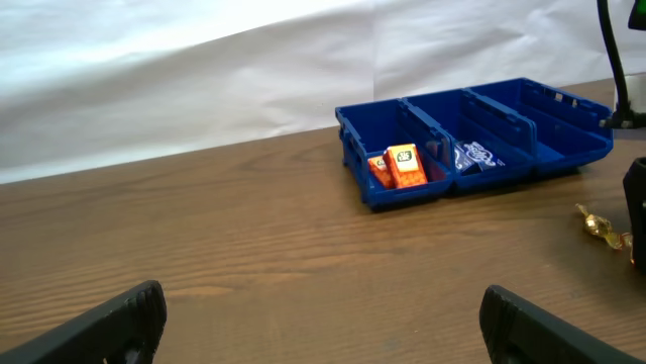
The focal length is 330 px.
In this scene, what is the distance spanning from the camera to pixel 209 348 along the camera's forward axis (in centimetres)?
26.9

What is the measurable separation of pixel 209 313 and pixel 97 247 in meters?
0.203

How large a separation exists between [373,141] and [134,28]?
1.328 ft

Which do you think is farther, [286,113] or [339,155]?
[286,113]

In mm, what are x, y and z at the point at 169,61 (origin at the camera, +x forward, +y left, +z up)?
(525, 237, 196)

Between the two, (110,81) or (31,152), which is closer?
(110,81)

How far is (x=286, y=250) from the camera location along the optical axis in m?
0.357

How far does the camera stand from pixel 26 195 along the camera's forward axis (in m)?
0.537

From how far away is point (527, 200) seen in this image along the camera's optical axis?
14.99 inches

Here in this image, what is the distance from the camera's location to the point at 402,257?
12.95 inches

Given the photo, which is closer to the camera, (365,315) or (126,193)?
(365,315)

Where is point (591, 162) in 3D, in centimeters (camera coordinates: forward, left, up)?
(39.2, -33.4, 2.5)

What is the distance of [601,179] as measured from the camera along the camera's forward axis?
0.399 m

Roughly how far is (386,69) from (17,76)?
23.56 inches

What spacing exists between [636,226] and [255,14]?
519 mm

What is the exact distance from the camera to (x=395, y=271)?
315 mm

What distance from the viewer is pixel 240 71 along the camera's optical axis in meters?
0.550

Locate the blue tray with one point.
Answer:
(351, 152)
